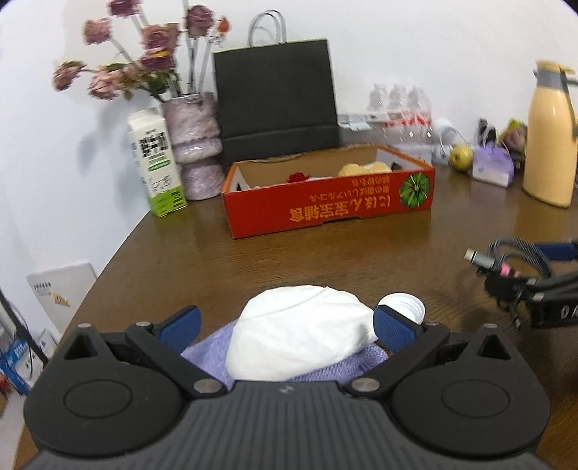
I'd like the distance from the camera to the bench located at (325, 260). Measure in metres. A rough figure will do. Digits only.
0.32
Please compute the straight-line distance between the bench located at (325, 260) and the spot at (309, 387). Measure in metres. A rough figure will do. Digits only.
0.26
how far between the purple cloth located at (336, 369) and the spot at (271, 227)
Measure in metres. A rough figure will do. Digits only.
0.26
At what distance from the camera does the spot at (208, 376) appear in metres? A rough figure will do. Digits only.
0.06
Which has the larger distance to the camera, the spot at (235, 129) or the purple cloth located at (336, 369)?
spot at (235, 129)
please estimate depth for the spot at (309, 387)
Measure in metres. A rough figure will do. Digits only.
0.06
quick q: the spot at (337, 210) under 0.2 meters from the cam?
no
How far back from the lens is the spot at (119, 123) in metres? A rough figure will do. Digits only.
0.57
